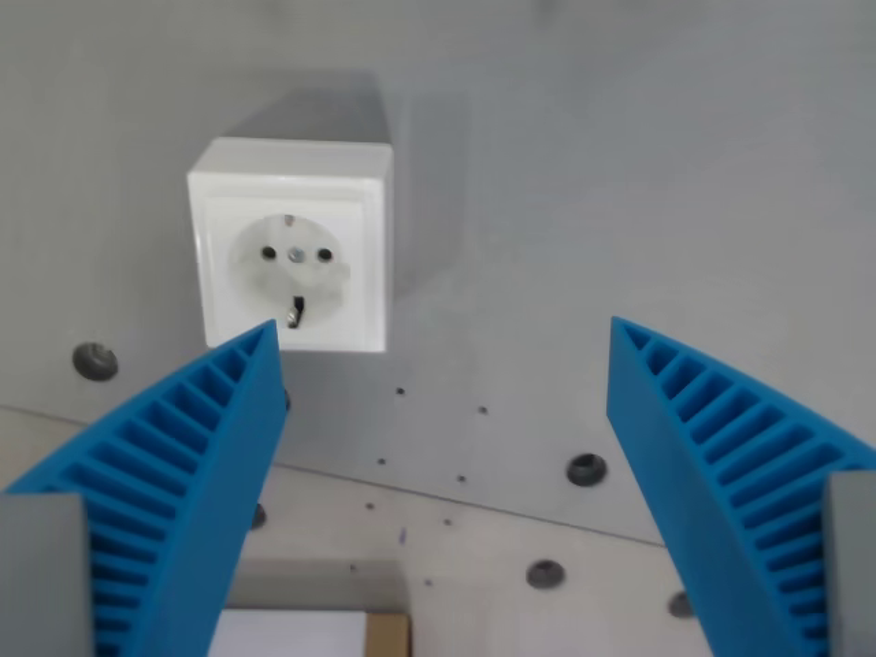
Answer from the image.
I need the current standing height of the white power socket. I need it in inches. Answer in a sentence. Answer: It's 2.0 in tall.
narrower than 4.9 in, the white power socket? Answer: yes
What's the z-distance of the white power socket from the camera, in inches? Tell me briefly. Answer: About 10.9 in from the camera.
